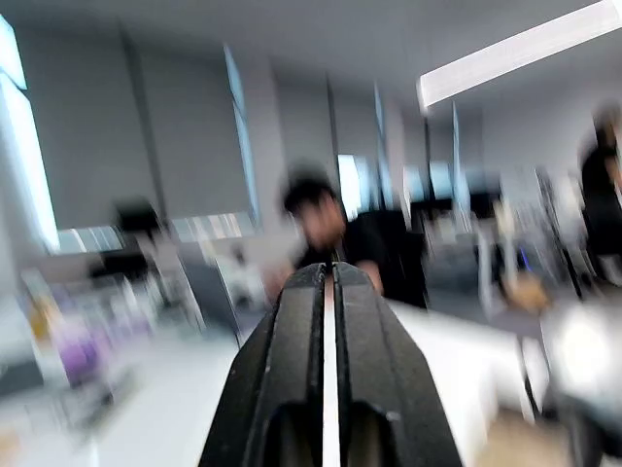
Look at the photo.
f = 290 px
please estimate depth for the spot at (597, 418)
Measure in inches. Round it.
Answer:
Maybe 7 in.
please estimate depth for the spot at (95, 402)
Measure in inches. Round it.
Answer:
Maybe 24 in.
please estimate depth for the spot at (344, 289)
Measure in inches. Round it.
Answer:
Maybe 3 in.
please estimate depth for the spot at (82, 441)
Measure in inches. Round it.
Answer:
Maybe 19 in.
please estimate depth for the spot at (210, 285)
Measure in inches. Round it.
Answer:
Maybe 34 in.
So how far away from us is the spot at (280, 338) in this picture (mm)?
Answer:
I'd say 64 mm.
